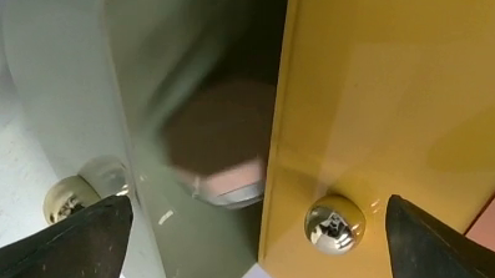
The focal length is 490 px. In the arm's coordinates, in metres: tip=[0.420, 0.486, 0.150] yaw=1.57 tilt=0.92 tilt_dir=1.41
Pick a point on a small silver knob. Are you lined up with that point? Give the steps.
Small silver knob: at (333, 225)
Going straight down, the gripper lands at: (18, 31)
Error right in the image ≈ 0.024 m
Error up in the image ≈ -0.034 m
Image right, in the arm's axes = (cos(yaw), sin(yaw)) = (cos(1.57), sin(1.57)) = (0.001, 1.000)
Image up, in the arm's axes = (-sin(yaw), cos(yaw)) = (-1.000, 0.001)
Move = error right × image right + error up × image up = 0.024 × (0.001, 1.000) + (-0.034) × (-1.000, 0.001) = (0.034, 0.024) m
New position = tip + move = (0.420, 0.486) + (0.034, 0.024) = (0.454, 0.510) m
Length of the move = √(0.034² + 0.024²) = 0.042 m
Lined up (within 0.02 m)? 0.042 ≥ 0.02, so no
